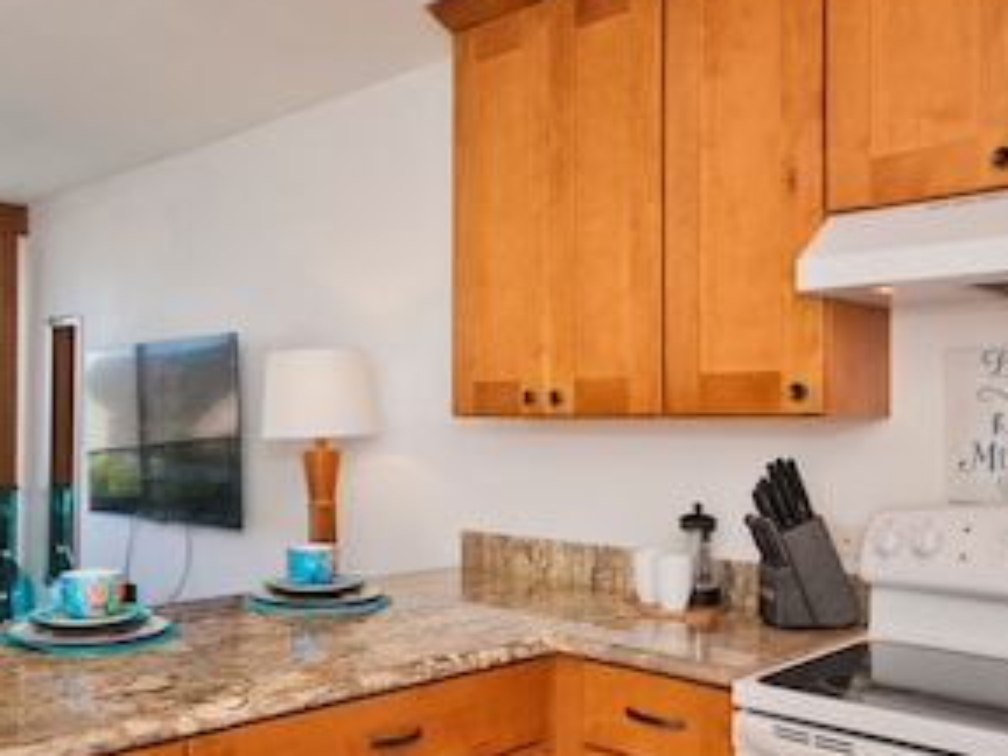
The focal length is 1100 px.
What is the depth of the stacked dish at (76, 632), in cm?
200.8
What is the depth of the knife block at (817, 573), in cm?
228.1
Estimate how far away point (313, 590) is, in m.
2.438
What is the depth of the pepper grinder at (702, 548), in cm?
253.3
